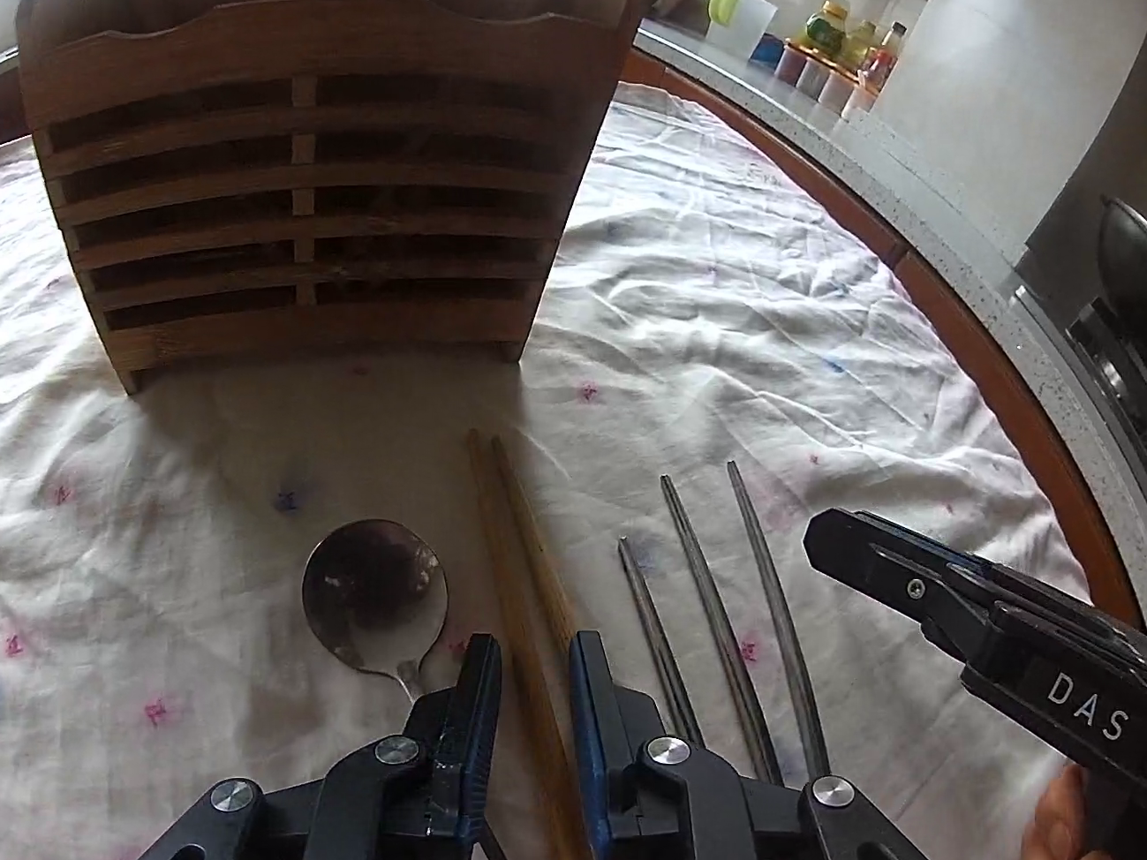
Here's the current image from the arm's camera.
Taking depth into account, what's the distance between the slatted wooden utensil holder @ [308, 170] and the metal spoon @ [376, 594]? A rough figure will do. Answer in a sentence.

The vector from the slatted wooden utensil holder to the metal spoon has a length of 10 cm.

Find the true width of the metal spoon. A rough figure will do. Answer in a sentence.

The breadth of the metal spoon is about 3 cm.

